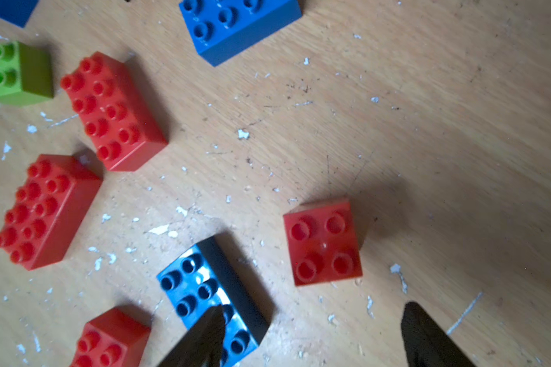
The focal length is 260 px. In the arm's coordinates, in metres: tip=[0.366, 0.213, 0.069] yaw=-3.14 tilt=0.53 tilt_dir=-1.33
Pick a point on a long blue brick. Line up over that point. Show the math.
Long blue brick: at (245, 4)
Spot straight below the gripper: (314, 293)
Offset right in the image ≈ -0.040 m
Offset up in the image ≈ 0.135 m
Image right, in the arm's axes = (cos(yaw), sin(yaw)) = (cos(-3.14), sin(-3.14)) = (-1.000, -0.002)
Image up, in the arm's axes = (-sin(yaw), cos(yaw)) = (0.002, -1.000)
Move = offset right × image right + offset up × image up = -0.040 × (-1.000, -0.002) + 0.135 × (0.002, -1.000) = (0.040, -0.135) m
Goal = tip + move = (0.366, 0.213) + (0.040, -0.135) = (0.406, 0.078) m
Distance to move = √(0.040² + (-0.135)²) = 0.141 m
Lined up already (within 0.02 m)? 0.141 ≥ 0.02, so no
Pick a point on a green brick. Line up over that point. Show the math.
Green brick: at (15, 80)
Spot straight below the gripper: (314, 293)
Offset right in the image ≈ -0.195 m
Offset up in the image ≈ 0.105 m
Image right, in the arm's axes = (cos(yaw), sin(yaw)) = (cos(-3.14), sin(-3.14)) = (-1.000, -0.002)
Image up, in the arm's axes = (-sin(yaw), cos(yaw)) = (0.002, -1.000)
Move = offset right × image right + offset up × image up = -0.195 × (-1.000, -0.002) + 0.105 × (0.002, -1.000) = (0.195, -0.105) m
Goal = tip + move = (0.366, 0.213) + (0.195, -0.105) = (0.561, 0.108) m
Distance to move = √(0.195² + (-0.105)²) = 0.221 m
Lined up already (within 0.02 m)? 0.221 ≥ 0.02, so no
